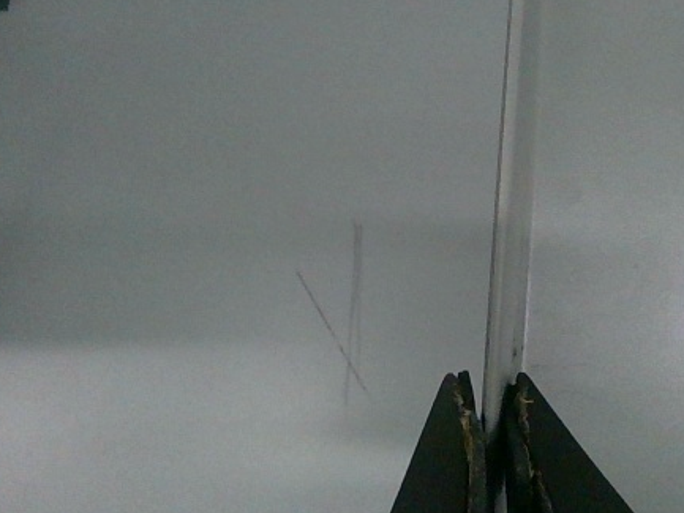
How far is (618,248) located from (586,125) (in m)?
0.026

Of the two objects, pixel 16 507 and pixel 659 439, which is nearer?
pixel 659 439

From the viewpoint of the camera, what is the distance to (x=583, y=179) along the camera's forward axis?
10.8 cm

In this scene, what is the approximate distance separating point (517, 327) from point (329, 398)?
837 mm

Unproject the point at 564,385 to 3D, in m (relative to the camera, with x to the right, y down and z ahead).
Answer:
(0.037, 0.022, 0.103)

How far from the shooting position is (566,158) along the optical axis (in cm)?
11.3

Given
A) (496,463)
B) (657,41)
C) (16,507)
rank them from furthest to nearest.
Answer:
(16,507), (657,41), (496,463)

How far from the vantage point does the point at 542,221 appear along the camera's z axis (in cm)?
10.8

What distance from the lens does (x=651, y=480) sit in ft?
0.336

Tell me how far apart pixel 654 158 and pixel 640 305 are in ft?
0.087

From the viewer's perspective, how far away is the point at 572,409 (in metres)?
0.102

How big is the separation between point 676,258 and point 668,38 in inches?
1.66

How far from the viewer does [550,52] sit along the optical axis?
119 millimetres

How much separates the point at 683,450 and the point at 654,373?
0.014m

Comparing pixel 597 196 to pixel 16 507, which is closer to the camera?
pixel 597 196

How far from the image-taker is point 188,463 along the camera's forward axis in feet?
2.919

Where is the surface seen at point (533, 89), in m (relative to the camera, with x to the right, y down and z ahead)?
(0.038, -0.033, 0.122)

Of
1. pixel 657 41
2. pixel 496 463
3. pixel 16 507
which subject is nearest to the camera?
pixel 496 463

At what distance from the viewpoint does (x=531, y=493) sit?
0.074 metres

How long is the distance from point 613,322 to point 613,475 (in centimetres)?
2.5

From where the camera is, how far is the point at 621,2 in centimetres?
11.3

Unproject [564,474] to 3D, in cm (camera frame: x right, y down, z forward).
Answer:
(2.6, 2.6, 7.2)

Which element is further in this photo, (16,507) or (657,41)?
(16,507)
